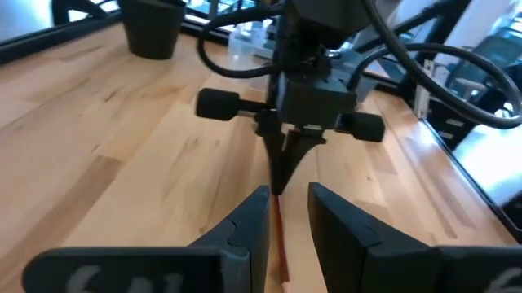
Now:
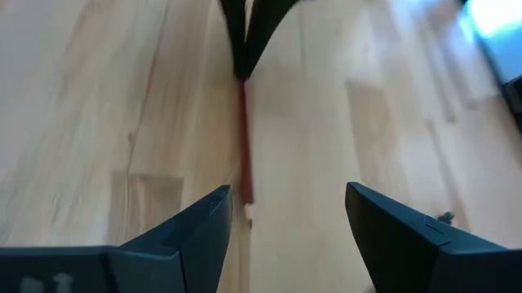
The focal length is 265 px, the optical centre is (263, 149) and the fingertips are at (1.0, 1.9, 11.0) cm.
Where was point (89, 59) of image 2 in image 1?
[179, 181]
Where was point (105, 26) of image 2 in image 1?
[191, 162]
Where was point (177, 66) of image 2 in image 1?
[233, 187]
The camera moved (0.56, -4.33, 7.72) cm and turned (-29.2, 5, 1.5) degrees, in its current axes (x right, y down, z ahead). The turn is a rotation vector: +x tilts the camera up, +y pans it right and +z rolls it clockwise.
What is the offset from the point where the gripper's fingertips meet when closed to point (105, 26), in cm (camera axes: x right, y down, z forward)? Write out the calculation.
Same point in image 1: (191, 162)
Lens distortion: small
Without the rotation = (191, 162) rotated by (29.2, -5, -1.5) degrees = (154, 18)
Parallax in x = 154 - 105 = 49 px
Pixels from centre = 154 - 263 = -109 px
Depth = (focal length * move right - pixels from centre * move ahead) / parallax = (265 * 0.56 - (-109) * 7.72) / 49 = (148.4 - (-841.48)) / 49 = 989.88 / 49 = 20.2 cm
Right of the camera: about -12.2 cm
Down from the camera: about -9.5 cm
From the fingertips = (right, down, depth) - fingertips = (-12.2, -9.5, 20.2) - (1.0, 1.9, 11.0) = (-13.2, -11.4, 9.2) cm
Is that point where the fingertips would close? no
